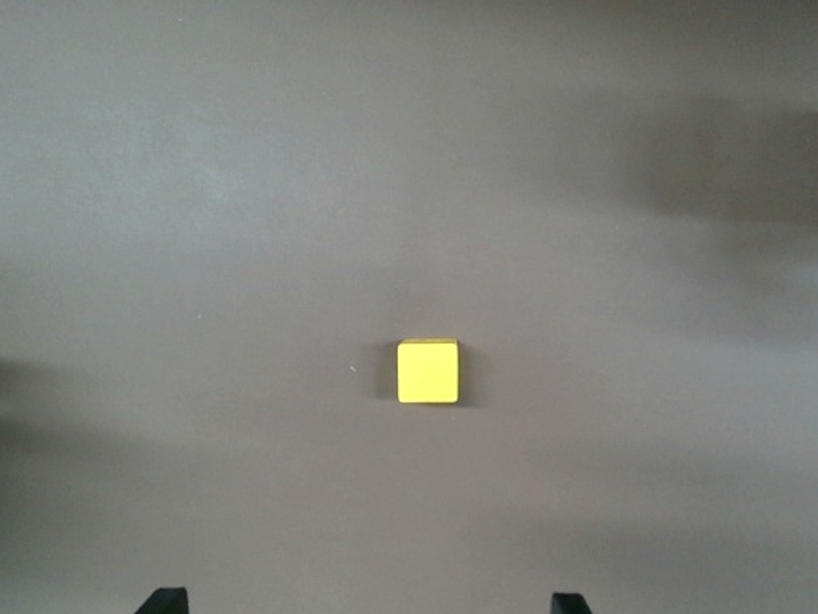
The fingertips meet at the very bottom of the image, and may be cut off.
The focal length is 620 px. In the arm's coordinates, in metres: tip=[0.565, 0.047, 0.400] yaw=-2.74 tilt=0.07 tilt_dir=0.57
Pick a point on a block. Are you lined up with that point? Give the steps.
Block: pixel (427, 371)
Where the gripper would land: (428, 401)
Gap right in the picture ~ -0.001 m
Gap up in the picture ~ 0.025 m
Picture right, in the arm's axes = (cos(yaw), sin(yaw)) = (cos(-2.74), sin(-2.74)) = (-0.920, -0.391)
Picture up, in the arm's axes = (-sin(yaw), cos(yaw)) = (0.391, -0.920)
Move = gap right * picture right + gap up * picture up = -0.001 * (-0.920, -0.391) + 0.025 * (0.391, -0.920) = (0.011, -0.023) m
Target = tip + move = (0.565, 0.047) + (0.011, -0.023) = (0.576, 0.024) m
Length of the move = sqrt(0.011**2 + (-0.023)**2) = 0.025 m
Lined up (within 0.02 m)? 0.025 >= 0.02, so no
